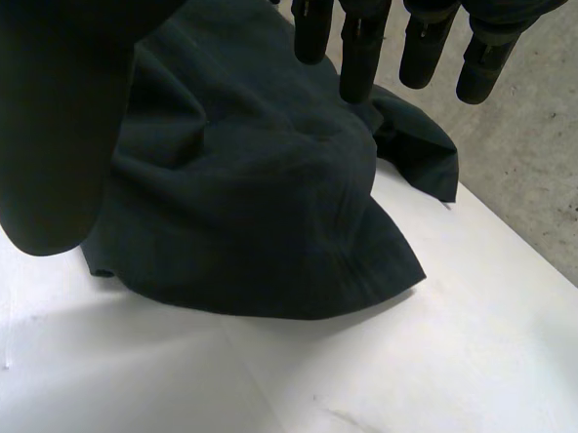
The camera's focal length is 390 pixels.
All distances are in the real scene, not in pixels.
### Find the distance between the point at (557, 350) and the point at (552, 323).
0.046 m.

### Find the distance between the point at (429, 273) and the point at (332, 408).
0.172 m.

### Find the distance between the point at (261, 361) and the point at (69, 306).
0.082 m.

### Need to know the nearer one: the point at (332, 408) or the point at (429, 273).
The point at (332, 408).

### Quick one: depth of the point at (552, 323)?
0.365 m.

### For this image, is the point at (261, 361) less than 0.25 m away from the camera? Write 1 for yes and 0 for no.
1

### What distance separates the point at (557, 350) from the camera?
0.326 m.

